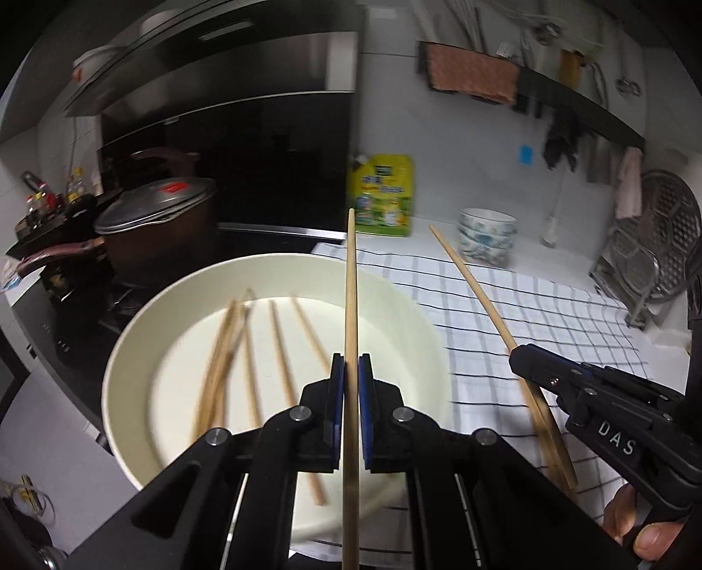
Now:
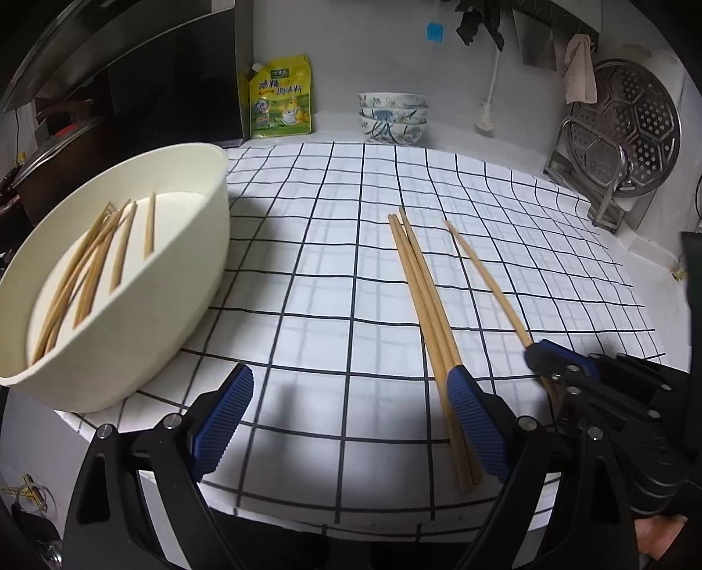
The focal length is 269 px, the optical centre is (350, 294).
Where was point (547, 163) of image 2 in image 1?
[593, 267]
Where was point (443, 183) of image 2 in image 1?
[527, 308]
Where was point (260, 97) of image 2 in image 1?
[364, 191]
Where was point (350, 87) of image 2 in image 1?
[445, 195]
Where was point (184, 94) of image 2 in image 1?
[288, 171]
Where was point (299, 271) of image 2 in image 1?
[456, 399]
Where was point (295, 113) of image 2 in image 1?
[395, 215]
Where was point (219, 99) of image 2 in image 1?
[327, 188]
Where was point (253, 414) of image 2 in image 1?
hidden
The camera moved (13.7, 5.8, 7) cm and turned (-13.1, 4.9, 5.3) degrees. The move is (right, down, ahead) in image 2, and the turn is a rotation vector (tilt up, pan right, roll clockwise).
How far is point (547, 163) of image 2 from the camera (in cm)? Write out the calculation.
Match in image 1: (593, 267)
Lens distortion: too large to triangulate
Depth by eye ≈ 44.8 cm
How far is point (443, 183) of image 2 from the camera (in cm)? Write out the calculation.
Match in image 1: (527, 308)
Lens distortion: too large to triangulate
Depth by eye ≈ 32.6 cm
